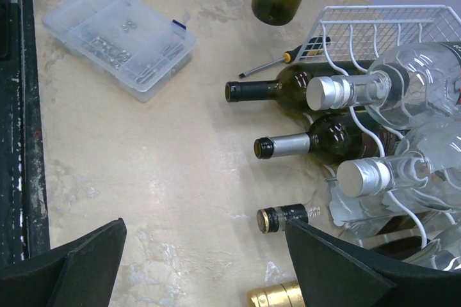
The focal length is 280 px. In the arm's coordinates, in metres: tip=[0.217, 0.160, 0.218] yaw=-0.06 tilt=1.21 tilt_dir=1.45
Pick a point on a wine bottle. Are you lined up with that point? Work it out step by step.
Wine bottle: pixel (285, 89)
Spot straight below the gripper: (181, 265)
Offset right in the image ≈ 0.137 m
Offset up in the image ≈ 0.231 m
Image right, in the arm's axes = (cos(yaw), sin(yaw)) = (cos(-0.06), sin(-0.06)) = (0.998, -0.060)
Image up, in the arm's axes = (-sin(yaw), cos(yaw)) = (0.060, 0.998)
Move = offset right × image right + offset up × image up = 0.137 × (0.998, -0.060) + 0.231 × (0.060, 0.998) = (0.151, 0.222) m
Target = tip + move = (0.217, 0.160) + (0.151, 0.222) = (0.368, 0.382) m
Distance to move = √(0.151² + 0.222²) = 0.268 m
Lined up (within 0.02 m)? 0.268 ≥ 0.02, so no
